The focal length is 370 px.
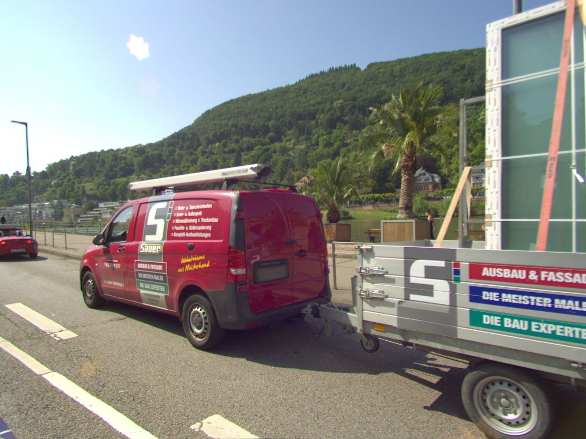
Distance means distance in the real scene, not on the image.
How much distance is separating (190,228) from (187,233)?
0.25ft

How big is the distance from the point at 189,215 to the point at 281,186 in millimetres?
1194

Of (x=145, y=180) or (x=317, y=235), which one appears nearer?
(x=317, y=235)

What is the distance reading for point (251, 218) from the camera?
370 centimetres

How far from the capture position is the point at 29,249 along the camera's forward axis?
13997 mm

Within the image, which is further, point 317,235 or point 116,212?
point 116,212

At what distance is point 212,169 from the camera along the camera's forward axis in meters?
4.47

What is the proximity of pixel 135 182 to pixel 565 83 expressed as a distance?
544 cm

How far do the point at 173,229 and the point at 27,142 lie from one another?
22.4 m

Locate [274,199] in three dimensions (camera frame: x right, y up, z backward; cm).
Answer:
(-21, 21, -394)

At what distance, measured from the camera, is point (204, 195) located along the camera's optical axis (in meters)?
4.32

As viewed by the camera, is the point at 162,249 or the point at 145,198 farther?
the point at 145,198

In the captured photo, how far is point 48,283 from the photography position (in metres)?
8.37

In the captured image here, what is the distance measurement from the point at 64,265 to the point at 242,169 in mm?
11034

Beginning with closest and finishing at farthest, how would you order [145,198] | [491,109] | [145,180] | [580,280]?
[580,280]
[491,109]
[145,198]
[145,180]

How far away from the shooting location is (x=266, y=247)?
374cm

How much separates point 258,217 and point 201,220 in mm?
887

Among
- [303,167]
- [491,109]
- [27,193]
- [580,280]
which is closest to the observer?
[580,280]

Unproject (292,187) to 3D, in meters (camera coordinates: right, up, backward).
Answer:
(-0.02, 0.36, -4.19)

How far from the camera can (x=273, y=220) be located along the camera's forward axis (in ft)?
12.7

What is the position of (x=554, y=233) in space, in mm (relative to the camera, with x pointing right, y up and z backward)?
(2068, -110, -3086)

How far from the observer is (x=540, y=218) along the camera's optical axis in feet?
10.0

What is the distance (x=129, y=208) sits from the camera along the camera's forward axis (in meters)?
5.56
